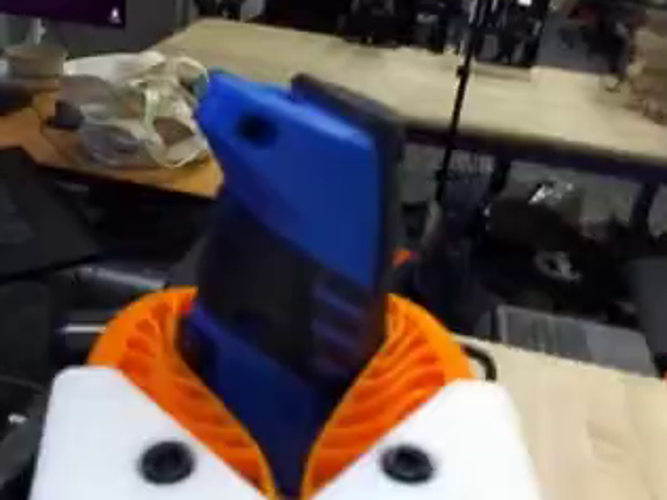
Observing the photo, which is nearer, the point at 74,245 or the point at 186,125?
the point at 74,245

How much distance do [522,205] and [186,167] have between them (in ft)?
5.749

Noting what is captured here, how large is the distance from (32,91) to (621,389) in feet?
4.523

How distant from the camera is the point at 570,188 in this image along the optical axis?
306.9 centimetres

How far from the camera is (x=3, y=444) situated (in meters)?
0.349

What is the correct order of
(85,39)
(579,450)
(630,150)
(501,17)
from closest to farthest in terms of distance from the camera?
(579,450) < (630,150) < (85,39) < (501,17)

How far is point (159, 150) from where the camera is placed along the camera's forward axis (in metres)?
1.419

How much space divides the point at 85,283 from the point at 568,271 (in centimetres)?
187.1

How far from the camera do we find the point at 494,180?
321.2cm

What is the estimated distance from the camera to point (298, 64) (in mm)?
2433

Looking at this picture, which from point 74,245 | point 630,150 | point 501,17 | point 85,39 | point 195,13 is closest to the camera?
point 74,245

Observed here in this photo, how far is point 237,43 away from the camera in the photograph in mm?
2579

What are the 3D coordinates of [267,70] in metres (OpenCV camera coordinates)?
(-0.200, -0.535, 2.290)

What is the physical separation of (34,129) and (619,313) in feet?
6.337

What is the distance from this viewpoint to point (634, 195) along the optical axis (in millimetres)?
3398

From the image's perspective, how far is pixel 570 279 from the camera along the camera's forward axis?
2.698 m

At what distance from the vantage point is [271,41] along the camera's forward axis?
8.718 feet

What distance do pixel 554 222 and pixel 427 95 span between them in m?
0.806

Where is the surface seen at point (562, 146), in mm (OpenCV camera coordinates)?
(642, -293, 2246)

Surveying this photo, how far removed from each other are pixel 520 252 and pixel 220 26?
136.9cm

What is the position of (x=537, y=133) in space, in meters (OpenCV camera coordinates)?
(0.571, -0.329, 2.243)

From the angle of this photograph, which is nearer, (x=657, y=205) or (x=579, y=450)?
(x=579, y=450)

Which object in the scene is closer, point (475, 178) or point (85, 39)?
point (85, 39)
